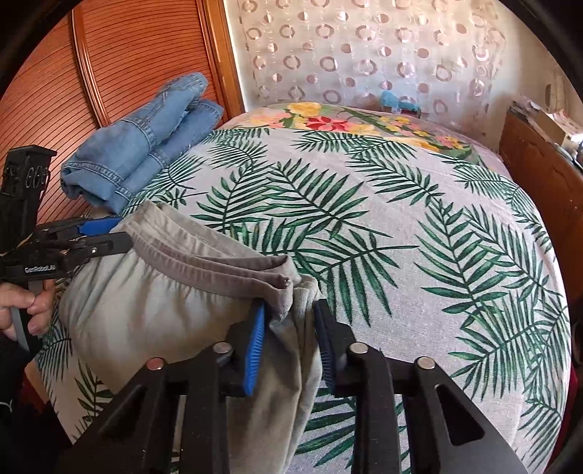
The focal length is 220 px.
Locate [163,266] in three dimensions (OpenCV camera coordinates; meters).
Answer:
(-0.097, 0.012, 0.158)

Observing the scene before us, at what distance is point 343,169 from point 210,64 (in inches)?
44.04

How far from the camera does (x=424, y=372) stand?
60 mm

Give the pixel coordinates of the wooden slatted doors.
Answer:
[128,55]

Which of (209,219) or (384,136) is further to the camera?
(384,136)

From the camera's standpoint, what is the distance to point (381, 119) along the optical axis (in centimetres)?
96.2

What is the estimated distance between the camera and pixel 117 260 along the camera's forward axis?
0.162m

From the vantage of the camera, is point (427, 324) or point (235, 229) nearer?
point (427, 324)

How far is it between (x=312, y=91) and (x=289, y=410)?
6.659ft

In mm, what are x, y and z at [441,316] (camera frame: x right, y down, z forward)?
(102, 44, 125)

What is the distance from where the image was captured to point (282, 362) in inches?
4.49

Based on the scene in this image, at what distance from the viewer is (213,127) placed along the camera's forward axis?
38.4cm

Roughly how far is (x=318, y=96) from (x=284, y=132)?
167.7cm

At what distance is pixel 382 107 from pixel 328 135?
1586 mm

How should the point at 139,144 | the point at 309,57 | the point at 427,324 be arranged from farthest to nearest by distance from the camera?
the point at 309,57 > the point at 139,144 > the point at 427,324

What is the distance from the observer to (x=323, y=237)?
0.593 feet

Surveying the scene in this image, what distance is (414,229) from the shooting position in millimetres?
174

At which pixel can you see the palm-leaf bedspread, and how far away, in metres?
(401,237), 0.170 metres

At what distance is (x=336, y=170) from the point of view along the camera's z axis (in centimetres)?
23.9
